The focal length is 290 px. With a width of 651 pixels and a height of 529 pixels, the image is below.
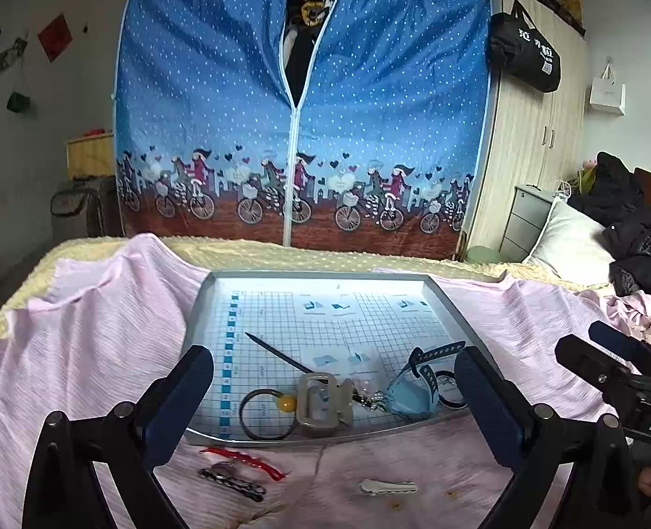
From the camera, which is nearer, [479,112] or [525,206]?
[479,112]

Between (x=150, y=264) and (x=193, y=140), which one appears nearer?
(x=150, y=264)

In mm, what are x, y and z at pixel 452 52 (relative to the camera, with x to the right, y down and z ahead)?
(483, -816, 798)

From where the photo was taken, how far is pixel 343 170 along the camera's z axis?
0.97 metres

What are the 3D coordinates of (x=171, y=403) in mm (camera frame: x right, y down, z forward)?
(-46, 41, 70)

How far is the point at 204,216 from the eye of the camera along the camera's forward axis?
102.1 cm

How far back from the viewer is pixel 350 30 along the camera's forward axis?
2.472ft

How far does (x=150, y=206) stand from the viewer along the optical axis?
3.231 ft

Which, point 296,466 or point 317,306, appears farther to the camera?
point 317,306

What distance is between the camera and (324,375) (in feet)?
0.86

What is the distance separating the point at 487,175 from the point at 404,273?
0.97 metres

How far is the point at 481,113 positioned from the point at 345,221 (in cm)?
73.5

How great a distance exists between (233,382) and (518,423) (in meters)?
0.27

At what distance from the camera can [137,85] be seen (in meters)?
0.76

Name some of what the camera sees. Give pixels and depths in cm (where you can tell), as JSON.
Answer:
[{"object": "tray", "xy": [199, 320], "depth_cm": 31.8}, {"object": "buckle", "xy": [323, 404], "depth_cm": 24.1}, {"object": "red cord", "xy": [268, 470]}, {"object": "yellow bead", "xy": [287, 403], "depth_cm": 24.2}, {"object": "hair clip", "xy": [388, 487], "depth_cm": 18.4}, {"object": "dark stick", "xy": [278, 353], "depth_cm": 31.0}]

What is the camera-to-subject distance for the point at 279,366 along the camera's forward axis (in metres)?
0.30

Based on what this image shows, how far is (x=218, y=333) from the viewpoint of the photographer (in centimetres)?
32.5

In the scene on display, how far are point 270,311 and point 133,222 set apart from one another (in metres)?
1.02
